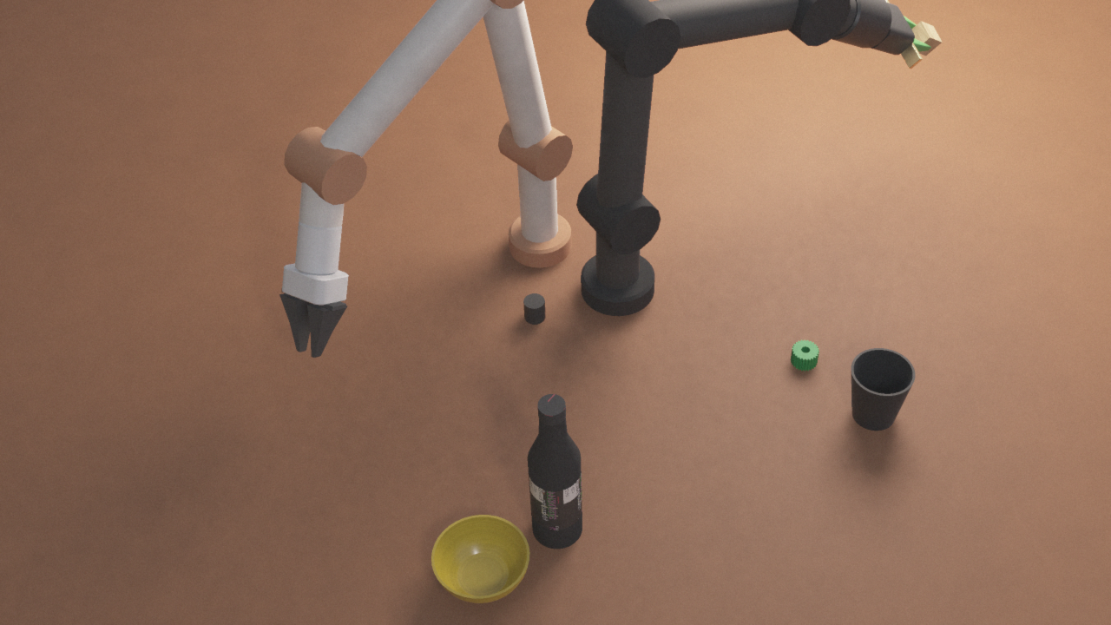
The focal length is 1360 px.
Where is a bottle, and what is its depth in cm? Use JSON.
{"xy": [555, 478], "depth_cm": 149.7}
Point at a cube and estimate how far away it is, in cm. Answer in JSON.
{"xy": [926, 36], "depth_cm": 186.5}
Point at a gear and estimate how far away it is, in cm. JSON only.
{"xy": [805, 355], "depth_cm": 176.4}
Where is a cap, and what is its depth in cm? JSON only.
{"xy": [534, 308], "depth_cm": 182.3}
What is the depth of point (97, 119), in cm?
218.1
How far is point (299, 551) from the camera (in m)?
1.61
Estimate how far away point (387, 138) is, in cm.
212.7
